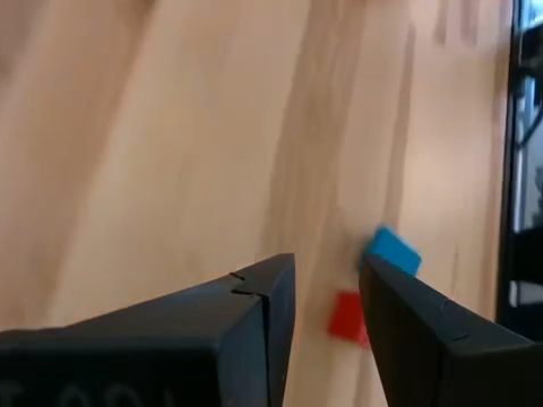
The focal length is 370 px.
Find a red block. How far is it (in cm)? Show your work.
Pixel: (347, 327)
Edges: (340, 292), (349, 341)
Span in pixels = √((349 - 340)² + (341 - 292)²) = 50 px
Actual span ≈ 3.1 cm
Distance from the camera = focal length × actual span / span in pixels = 370 × 3.1 / 50 = 22.9 cm
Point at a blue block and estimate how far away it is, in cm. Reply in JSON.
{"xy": [387, 247], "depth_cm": 23.8}
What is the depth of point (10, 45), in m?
0.16
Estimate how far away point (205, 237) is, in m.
0.19
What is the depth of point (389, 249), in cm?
23.9
